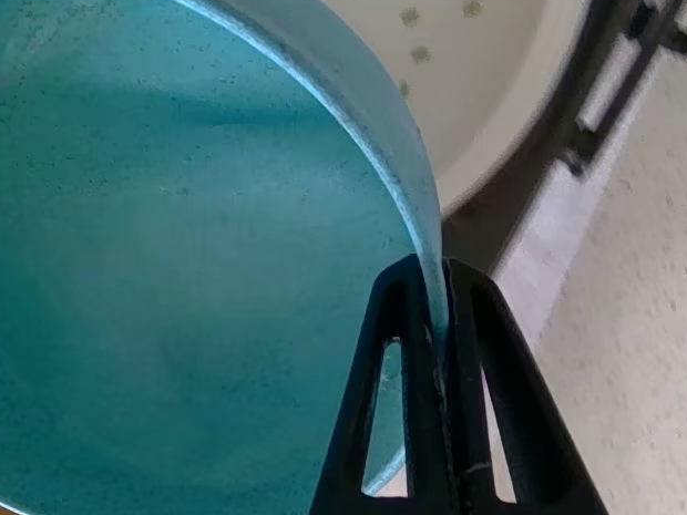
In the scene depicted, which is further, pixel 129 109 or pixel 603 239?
pixel 603 239

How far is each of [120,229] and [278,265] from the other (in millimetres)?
38

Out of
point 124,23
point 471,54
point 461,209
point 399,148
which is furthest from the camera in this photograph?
point 471,54

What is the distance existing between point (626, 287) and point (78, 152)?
330 millimetres

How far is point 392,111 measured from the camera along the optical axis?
11.7cm

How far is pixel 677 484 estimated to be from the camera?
1.349ft

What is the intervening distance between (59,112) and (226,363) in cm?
6.7

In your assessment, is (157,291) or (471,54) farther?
(471,54)

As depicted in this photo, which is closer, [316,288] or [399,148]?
[399,148]

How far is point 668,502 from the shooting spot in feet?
1.357

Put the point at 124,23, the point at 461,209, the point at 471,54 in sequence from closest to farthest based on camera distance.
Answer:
the point at 124,23 → the point at 461,209 → the point at 471,54

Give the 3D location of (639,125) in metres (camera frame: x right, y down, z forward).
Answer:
(0.162, -0.072, 0.390)

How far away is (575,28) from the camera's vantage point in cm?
22.1

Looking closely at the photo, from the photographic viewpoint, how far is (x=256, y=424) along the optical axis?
0.167m

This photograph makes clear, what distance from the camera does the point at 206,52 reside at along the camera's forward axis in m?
0.146

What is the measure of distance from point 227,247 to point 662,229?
305mm

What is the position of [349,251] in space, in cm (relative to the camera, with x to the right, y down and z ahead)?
(0.2, -0.1, 16.1)

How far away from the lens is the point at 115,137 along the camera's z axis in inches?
6.33

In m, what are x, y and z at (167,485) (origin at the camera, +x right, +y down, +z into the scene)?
(-0.040, 0.053, 0.162)

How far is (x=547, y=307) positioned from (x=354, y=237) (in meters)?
0.280

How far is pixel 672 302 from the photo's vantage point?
1.309 ft

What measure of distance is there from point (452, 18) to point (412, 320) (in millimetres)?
264

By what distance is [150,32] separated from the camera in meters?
0.144
